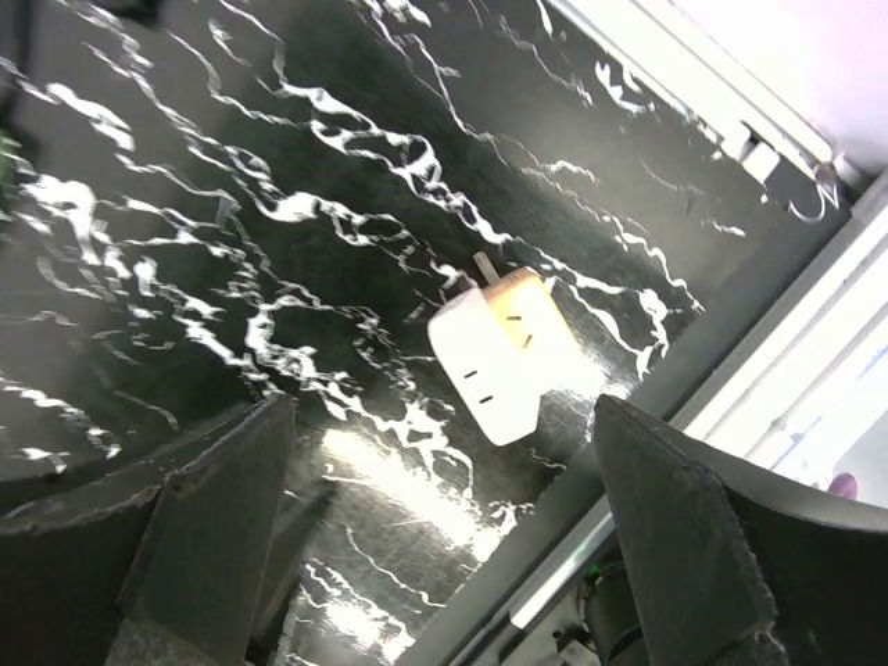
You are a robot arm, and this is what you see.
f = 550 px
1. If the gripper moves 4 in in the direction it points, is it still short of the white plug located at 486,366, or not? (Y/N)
N
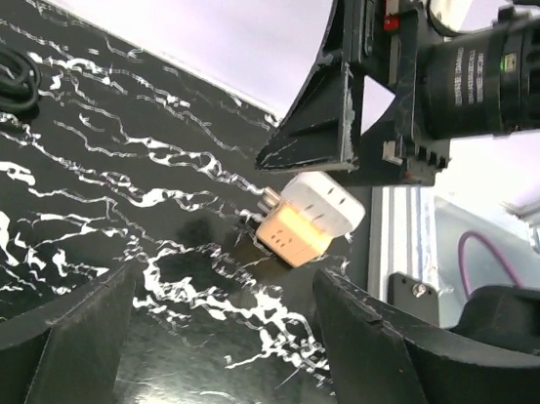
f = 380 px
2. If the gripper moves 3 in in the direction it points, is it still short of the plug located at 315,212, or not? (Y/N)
Y
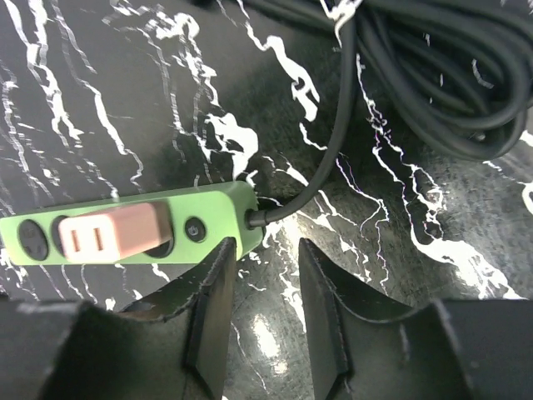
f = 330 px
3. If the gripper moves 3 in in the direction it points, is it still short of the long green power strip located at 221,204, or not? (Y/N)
N
